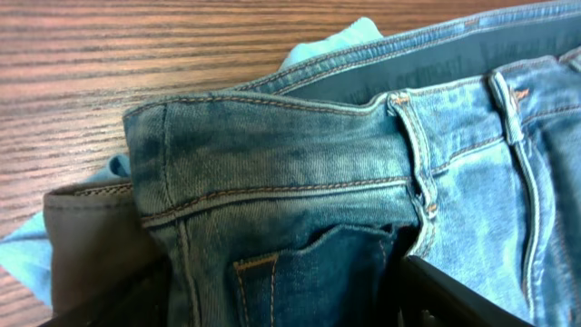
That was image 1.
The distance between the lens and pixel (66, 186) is 11 centimetres.
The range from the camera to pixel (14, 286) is 10 centimetres.
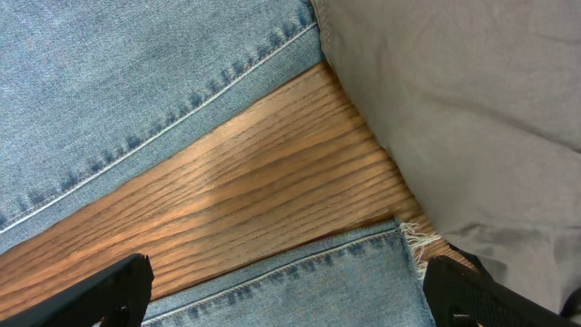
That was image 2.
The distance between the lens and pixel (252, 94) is 18 centimetres.
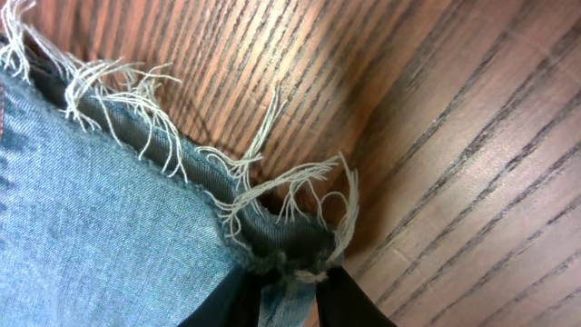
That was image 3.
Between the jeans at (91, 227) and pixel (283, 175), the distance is 8 centimetres.
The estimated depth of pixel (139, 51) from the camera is 8 centimetres.
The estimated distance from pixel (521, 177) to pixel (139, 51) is 10 centimetres.
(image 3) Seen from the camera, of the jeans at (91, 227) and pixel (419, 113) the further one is the jeans at (91, 227).
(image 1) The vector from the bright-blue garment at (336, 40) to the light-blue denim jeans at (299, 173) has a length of 9 centimetres.
